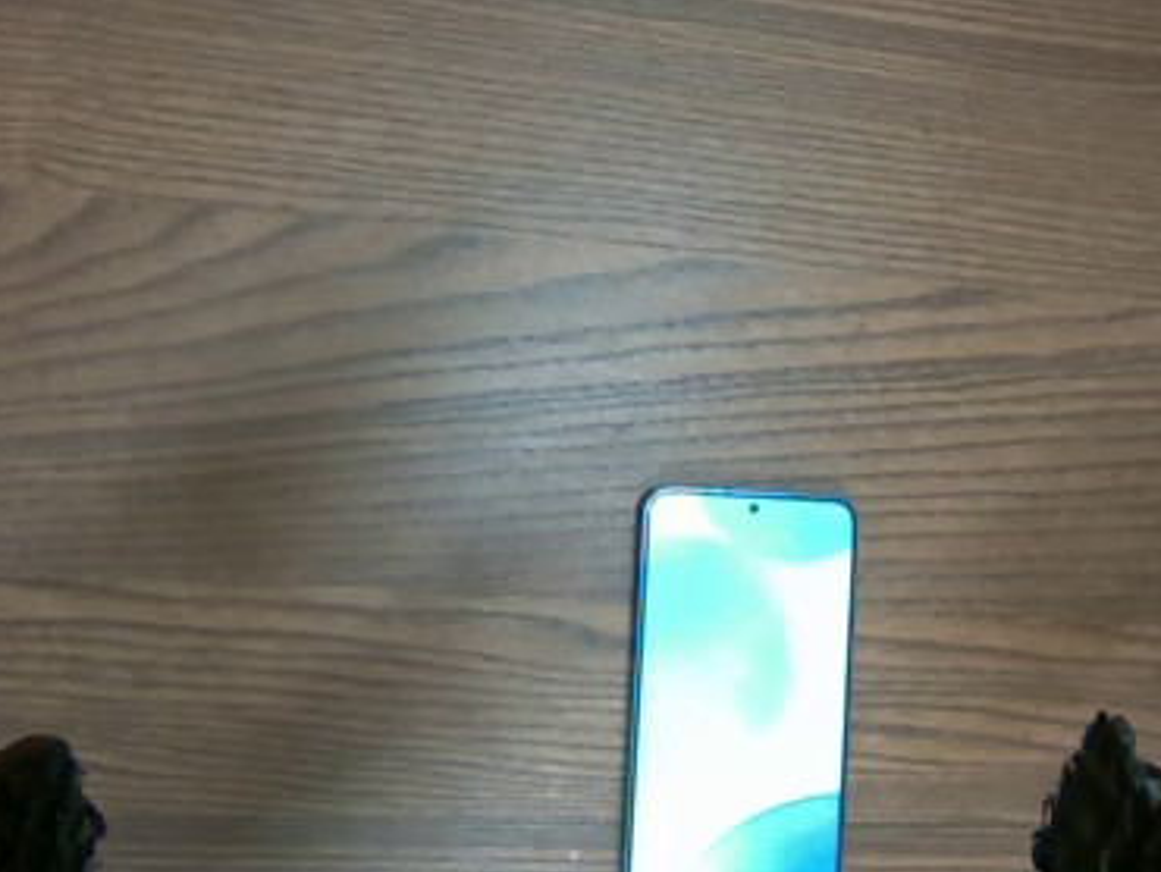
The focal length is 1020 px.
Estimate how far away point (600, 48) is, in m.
0.349
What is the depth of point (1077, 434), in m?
0.376
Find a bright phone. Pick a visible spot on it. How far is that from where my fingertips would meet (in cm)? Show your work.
Where the fingertips would meet: at (576, 798), depth ≈ 9.5 cm
Bright phone: at (748, 556), depth ≈ 34.4 cm
Forward = object depth - fingertip depth = 34.4 - 9.5 = 24.9 cm
Right of the fingertips ≈ 5.5 cm
Down from the fingertips ≈ 0.6 cm
Straight-line distance = sqrt(forward^2 + right^2 + down^2) = sqrt(24.9^2 + 5.5^2 + 0.6^2) = 25.5 cm
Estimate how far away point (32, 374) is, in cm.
31.6
